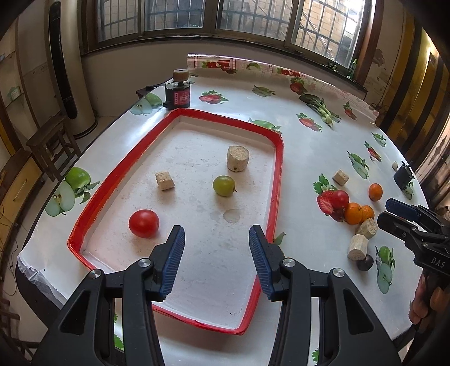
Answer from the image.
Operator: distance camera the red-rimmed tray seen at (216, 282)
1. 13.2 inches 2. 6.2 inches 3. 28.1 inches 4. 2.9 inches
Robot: 2.
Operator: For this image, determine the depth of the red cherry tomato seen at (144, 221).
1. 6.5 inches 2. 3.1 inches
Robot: 1.
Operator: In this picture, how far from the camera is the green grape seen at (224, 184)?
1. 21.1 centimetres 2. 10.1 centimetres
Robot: 1.
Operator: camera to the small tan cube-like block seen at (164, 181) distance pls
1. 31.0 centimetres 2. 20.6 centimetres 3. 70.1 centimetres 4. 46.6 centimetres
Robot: 2.
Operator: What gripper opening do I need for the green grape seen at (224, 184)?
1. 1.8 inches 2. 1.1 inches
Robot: 2.
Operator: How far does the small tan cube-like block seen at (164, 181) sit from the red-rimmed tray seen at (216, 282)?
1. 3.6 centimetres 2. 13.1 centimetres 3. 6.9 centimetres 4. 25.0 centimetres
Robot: 2.
